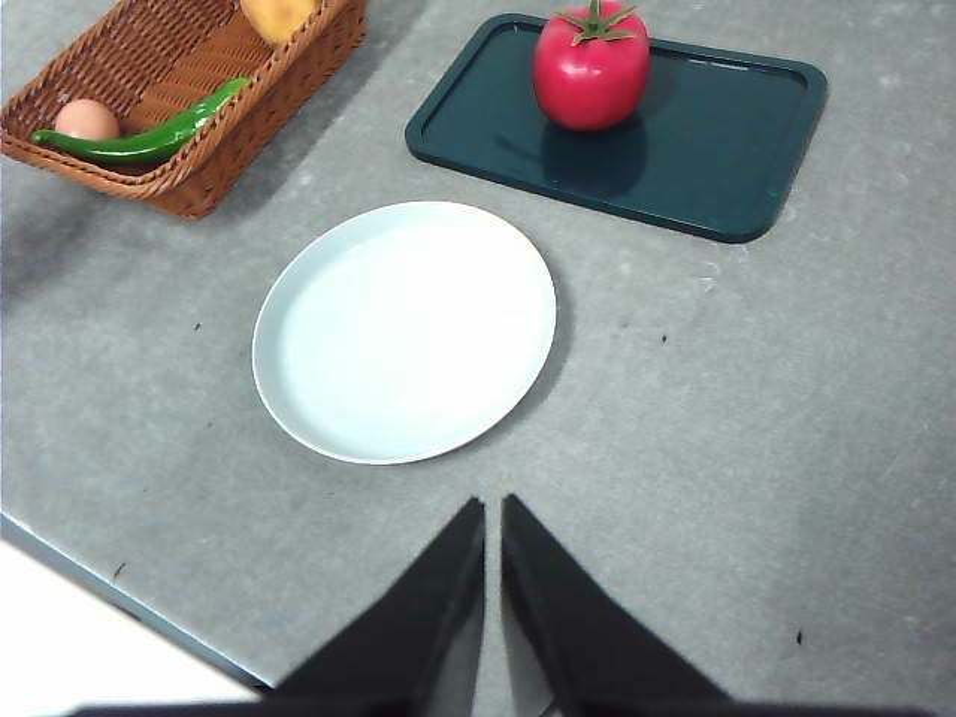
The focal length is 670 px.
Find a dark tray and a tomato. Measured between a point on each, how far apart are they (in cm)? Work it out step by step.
Dark tray: pixel (716, 150), depth: about 44.8 cm
Tomato: pixel (592, 67), depth: about 42.6 cm
Gap in the image plane: about 9.7 cm
Depth gap = 44.8 - 42.6 = 2.2 cm
Distance = sqrt(gap in the image plane^2 + depth gap^2) = sqrt(9.7^2 + 2.2^2) = 9.9 cm
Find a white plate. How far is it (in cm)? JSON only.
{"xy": [405, 330], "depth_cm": 41.4}
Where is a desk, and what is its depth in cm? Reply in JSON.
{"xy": [716, 420], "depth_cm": 35.8}
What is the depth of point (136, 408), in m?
0.422
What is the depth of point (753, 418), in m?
0.355
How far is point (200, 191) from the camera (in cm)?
47.6
